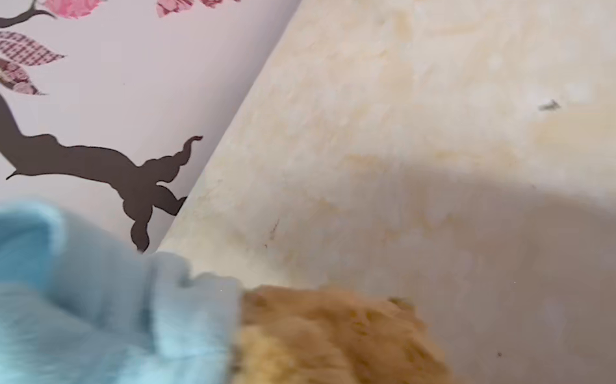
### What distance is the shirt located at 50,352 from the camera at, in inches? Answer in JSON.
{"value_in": 4.9}

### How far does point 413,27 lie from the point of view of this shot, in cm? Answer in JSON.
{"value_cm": 46.3}

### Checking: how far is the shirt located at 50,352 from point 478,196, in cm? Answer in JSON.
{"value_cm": 26.2}

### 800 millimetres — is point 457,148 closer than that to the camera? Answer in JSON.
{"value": true}

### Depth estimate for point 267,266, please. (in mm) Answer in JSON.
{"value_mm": 456}

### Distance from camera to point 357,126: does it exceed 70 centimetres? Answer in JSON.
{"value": false}

